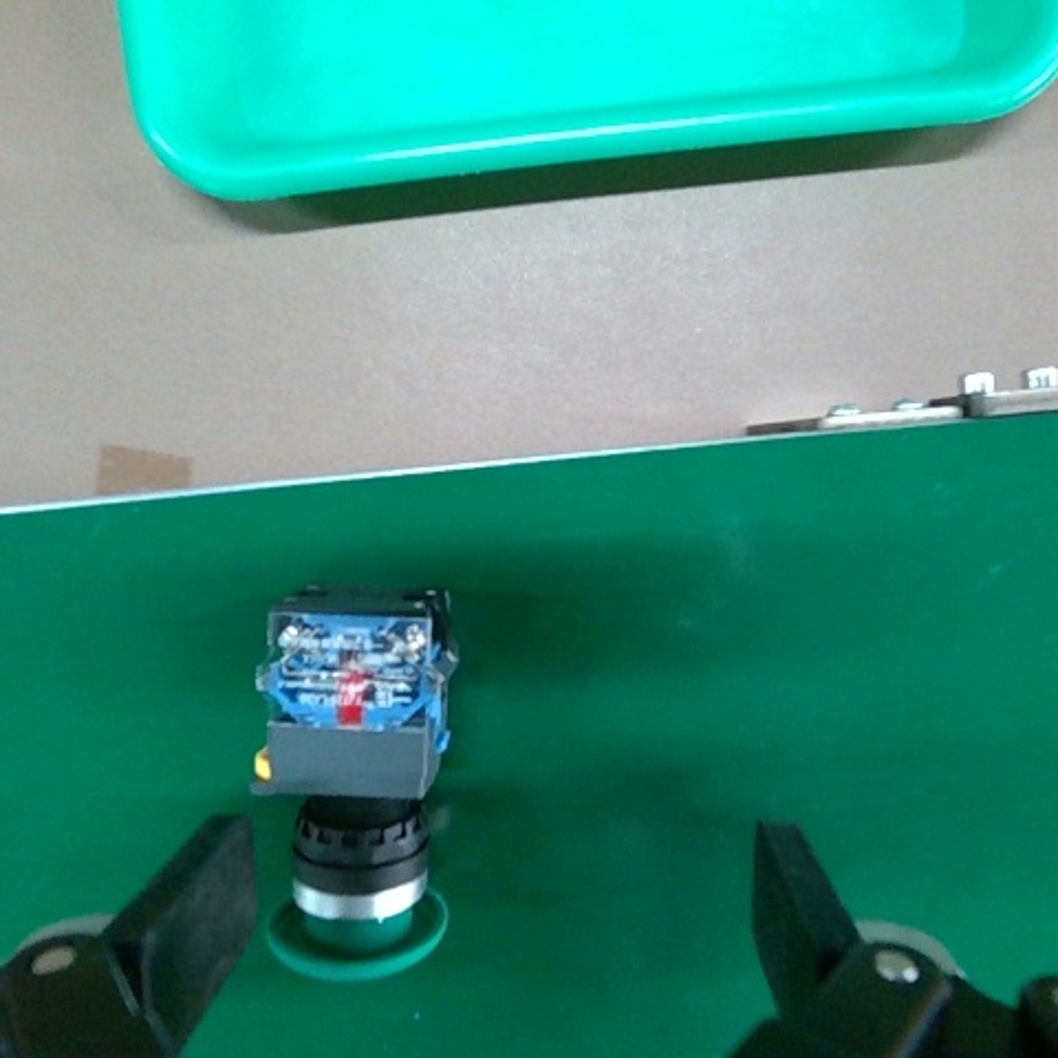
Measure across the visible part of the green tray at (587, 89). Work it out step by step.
Actual size ≈ 23.8 cm
Opposite edges: (131, 101), (1028, 101)
Size in the image = 1028 - 131 = 897 px
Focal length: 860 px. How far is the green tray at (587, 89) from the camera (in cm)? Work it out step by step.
Distance from the camera = focal length × actual size / size in the image = 860 × 23.8 / 897 = 22.8 cm
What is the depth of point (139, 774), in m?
0.20
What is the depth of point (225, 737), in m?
0.20
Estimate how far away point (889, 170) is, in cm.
24.8
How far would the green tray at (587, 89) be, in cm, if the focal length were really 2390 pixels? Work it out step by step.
Distance from the camera = focal length × actual size / size in the image = 2390 × 23.8 / 897 = 63.4 cm
